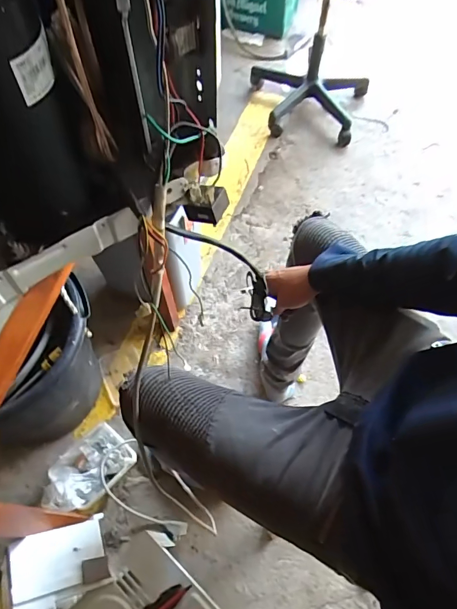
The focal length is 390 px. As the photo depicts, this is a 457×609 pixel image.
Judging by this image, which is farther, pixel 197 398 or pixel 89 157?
pixel 197 398

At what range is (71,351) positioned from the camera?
0.837 meters

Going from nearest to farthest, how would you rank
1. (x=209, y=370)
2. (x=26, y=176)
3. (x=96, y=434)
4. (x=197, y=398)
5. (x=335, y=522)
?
(x=26, y=176), (x=335, y=522), (x=197, y=398), (x=96, y=434), (x=209, y=370)

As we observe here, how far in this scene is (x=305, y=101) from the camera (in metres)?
1.756

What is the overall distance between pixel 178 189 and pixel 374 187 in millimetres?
1315

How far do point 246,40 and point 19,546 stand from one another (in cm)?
226.0

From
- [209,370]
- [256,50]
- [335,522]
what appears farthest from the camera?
[256,50]

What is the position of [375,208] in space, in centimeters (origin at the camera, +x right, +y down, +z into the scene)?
(55.1, -33.6, 153.5)

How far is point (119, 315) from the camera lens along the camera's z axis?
1.260m

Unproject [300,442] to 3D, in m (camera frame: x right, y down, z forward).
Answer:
(0.100, 0.195, 0.512)

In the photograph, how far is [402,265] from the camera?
1.818 feet

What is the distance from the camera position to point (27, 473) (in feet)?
3.229

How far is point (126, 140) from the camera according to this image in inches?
18.05

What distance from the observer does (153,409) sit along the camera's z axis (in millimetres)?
561

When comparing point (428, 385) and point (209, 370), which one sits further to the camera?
point (209, 370)

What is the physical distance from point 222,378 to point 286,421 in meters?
0.618

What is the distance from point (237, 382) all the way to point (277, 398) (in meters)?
0.129

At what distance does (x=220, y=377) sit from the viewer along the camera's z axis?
45.50 inches

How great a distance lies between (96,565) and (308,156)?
157.7cm

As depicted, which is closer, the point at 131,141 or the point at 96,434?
the point at 131,141

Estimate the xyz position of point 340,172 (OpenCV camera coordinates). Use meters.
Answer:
(0.437, -0.487, 1.626)

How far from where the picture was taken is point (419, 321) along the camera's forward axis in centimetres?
59.8

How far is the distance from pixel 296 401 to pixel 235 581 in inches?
20.17
